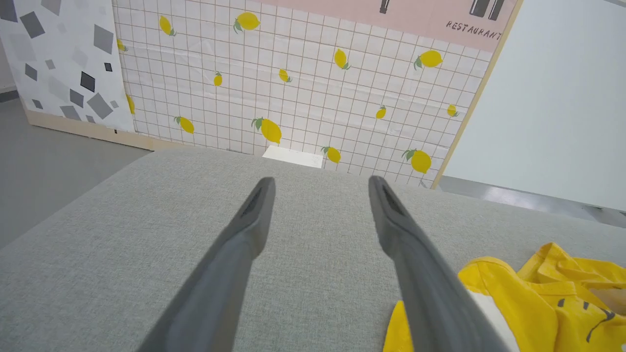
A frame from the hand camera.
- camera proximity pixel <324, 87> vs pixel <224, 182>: Pixel <224, 182>.
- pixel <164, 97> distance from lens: 0.911m.
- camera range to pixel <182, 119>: 0.949m.
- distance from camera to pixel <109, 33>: 0.807m.
